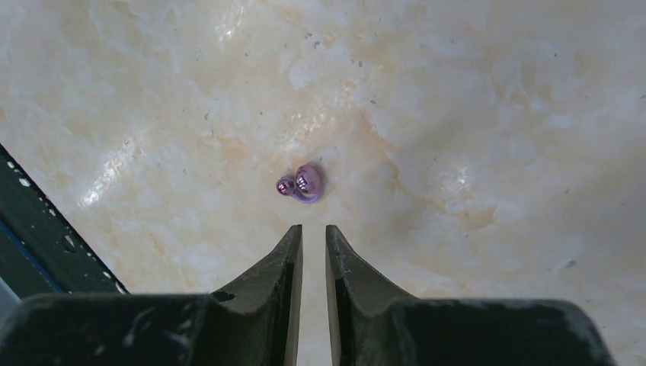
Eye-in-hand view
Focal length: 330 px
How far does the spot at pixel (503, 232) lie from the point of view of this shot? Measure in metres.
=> 0.192 m
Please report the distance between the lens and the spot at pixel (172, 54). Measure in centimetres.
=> 21.5 cm
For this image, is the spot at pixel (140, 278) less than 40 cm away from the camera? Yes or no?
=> yes
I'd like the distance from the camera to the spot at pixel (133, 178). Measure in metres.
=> 0.254 m
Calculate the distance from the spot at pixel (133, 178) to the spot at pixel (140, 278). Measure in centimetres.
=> 9.2 cm
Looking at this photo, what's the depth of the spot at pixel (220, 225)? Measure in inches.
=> 9.6 in
